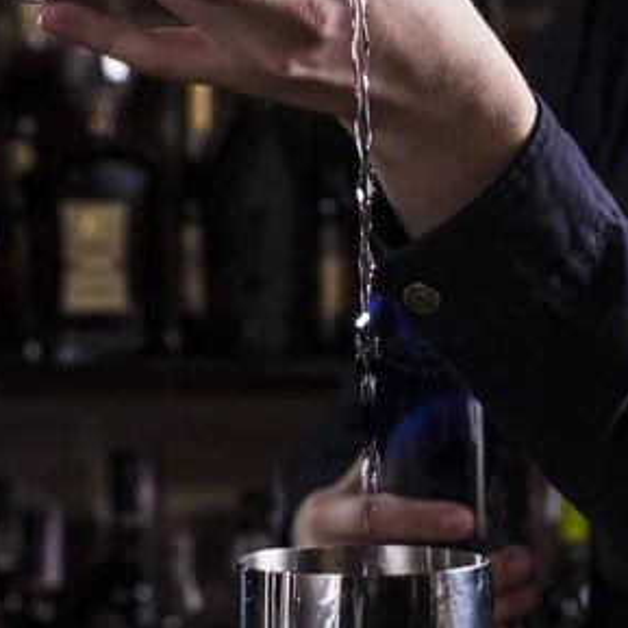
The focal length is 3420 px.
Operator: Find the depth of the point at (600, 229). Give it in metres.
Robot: 1.33 metres
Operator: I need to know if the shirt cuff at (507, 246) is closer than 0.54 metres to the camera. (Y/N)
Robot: N
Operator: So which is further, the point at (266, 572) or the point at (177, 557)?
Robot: the point at (177, 557)
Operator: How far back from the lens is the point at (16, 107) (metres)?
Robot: 2.52 metres
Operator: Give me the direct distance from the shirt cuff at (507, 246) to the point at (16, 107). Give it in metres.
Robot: 1.25 metres
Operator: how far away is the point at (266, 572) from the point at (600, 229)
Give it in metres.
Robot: 0.21 metres
